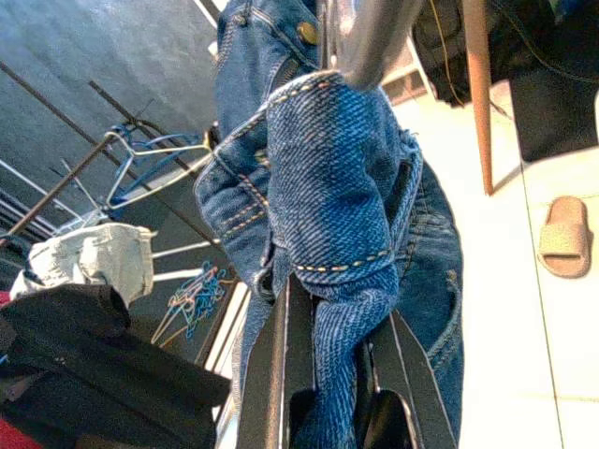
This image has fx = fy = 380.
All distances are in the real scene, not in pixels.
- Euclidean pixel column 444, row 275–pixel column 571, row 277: 99.6 cm
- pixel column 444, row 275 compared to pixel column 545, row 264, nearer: Pixel column 444, row 275
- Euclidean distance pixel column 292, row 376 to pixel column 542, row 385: 97.2 cm
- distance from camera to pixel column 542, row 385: 81.4 cm
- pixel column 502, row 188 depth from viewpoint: 120.2 cm
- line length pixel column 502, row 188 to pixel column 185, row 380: 108.3 cm
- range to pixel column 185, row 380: 89.0 cm
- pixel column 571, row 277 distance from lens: 90.7 cm
